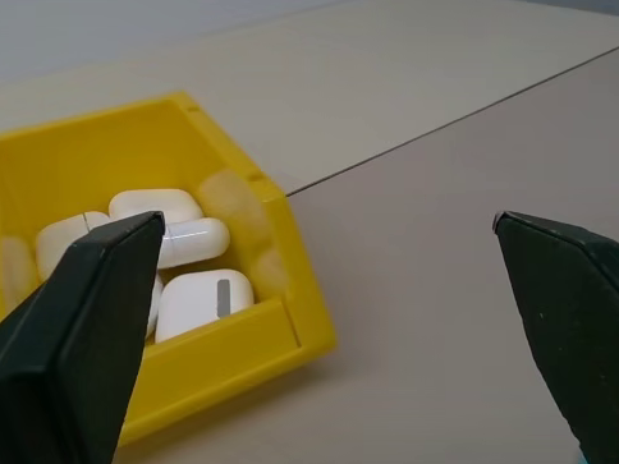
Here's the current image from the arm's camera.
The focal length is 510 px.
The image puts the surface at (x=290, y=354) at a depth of 18.4 cm.
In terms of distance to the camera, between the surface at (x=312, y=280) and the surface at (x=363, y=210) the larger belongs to the surface at (x=363, y=210).
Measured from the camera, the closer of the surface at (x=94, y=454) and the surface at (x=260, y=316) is the surface at (x=94, y=454).
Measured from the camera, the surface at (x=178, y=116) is 26.3 cm away.
